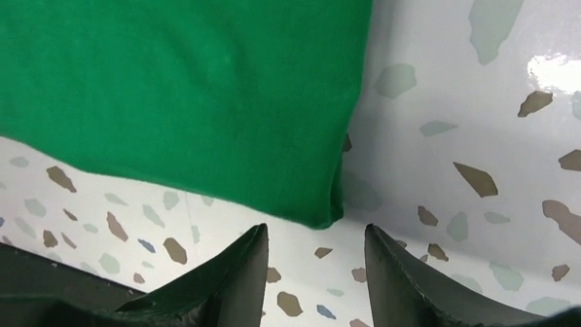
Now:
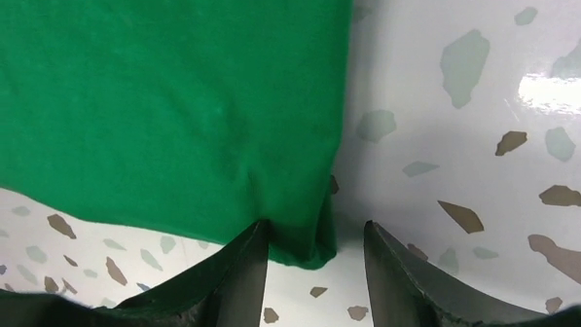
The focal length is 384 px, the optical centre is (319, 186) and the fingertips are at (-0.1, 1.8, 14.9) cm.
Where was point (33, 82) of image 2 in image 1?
[34, 21]
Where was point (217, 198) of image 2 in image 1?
[221, 153]
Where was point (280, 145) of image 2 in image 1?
[295, 97]
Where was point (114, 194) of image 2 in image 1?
[118, 145]
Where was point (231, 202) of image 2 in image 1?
[236, 160]
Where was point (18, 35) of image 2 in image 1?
out of view
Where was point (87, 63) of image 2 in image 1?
[88, 1]
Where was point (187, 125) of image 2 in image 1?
[191, 73]
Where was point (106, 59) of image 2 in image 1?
out of view
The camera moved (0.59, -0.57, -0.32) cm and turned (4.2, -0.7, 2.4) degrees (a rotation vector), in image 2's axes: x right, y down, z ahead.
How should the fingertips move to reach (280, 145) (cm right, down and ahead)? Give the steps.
Same point in image 1: (295, 97)
Lens distortion: small
With the camera's turn undone = (295, 97) rotated by (-4.2, 0.7, -2.4) degrees = (297, 127)
Parallax in y = 127 - 145 = -18 px
Pixels from centre = 127 - 186 = -59 px
Depth = (focal length * move down - pixels from centre * move ahead) / parallax = (384 * (-0.57) - (-59) * (-0.32)) / (-18) = (-218.88 - 18.88) / (-18) = -237.76 / (-18) = 13.2 cm
Right of the camera = (x - centre x) * depth / focal length = (280 - 319) * 13.2 / 384 = -1.3 cm
Down from the camera = (y - centre y) * depth / focal length = (145 - 186) * 13.2 / 384 = -1.4 cm
Offset = (right, down, depth) - fingertips = (-1.3, -1.4, 13.2) - (-0.1, 1.8, 14.9) = (-1.2, -3.2, -1.7) cm
Would closing now pinch that exact spot? no
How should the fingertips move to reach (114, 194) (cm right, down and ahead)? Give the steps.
Same point in image 1: (118, 145)
Lens distortion: small, but the parallax is too slight for a reliable depth
Estimated depth ≈ 16.8 cm
Right of the camera = (x - centre x) * depth / focal length = (114 - 319) * 16.8 / 384 = -9.0 cm
Down from the camera = (y - centre y) * depth / focal length = (194 - 186) * 16.8 / 384 = 0.4 cm
Offset = (right, down, depth) - fingertips = (-9.0, 0.4, 16.8) - (-0.1, 1.8, 14.9) = (-8.9, -1.4, 1.9) cm
Would closing now pinch that exact spot? no
